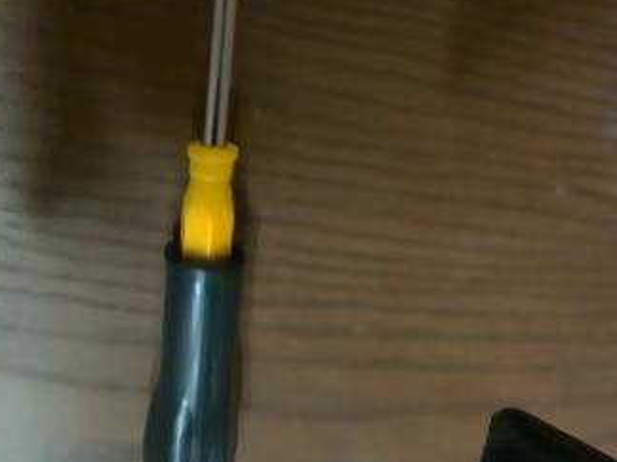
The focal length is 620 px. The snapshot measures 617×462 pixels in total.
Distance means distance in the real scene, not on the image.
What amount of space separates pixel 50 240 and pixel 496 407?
138 mm

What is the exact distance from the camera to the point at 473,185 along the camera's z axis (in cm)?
16.0

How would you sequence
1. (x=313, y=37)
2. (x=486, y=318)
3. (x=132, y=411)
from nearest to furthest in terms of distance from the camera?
(x=313, y=37) → (x=132, y=411) → (x=486, y=318)

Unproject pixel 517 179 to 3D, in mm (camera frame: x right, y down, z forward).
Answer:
(49, -12, 164)

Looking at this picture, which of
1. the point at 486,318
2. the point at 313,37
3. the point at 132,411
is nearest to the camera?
the point at 313,37

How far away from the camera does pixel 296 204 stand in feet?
0.482

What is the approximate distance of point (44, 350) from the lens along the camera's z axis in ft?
0.462

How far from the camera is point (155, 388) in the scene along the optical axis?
0.155 m

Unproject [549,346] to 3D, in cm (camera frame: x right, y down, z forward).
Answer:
(6.7, 3.3, 19.1)

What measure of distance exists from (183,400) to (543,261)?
102mm

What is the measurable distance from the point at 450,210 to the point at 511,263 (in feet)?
0.085

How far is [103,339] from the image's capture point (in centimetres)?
14.5

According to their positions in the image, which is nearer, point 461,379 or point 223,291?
point 223,291

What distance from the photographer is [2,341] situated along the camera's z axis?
0.136m

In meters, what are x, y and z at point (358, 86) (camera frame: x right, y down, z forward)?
(0.010, -0.032, 0.140)

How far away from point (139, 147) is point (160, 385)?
0.055 m

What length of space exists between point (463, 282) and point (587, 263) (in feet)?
0.116

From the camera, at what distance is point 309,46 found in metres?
0.133

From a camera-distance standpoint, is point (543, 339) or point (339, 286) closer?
point (339, 286)

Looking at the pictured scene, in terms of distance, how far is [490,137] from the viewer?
15.6cm

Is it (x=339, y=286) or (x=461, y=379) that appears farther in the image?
(x=461, y=379)

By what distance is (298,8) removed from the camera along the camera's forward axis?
129mm

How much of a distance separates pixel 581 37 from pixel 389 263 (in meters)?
0.066
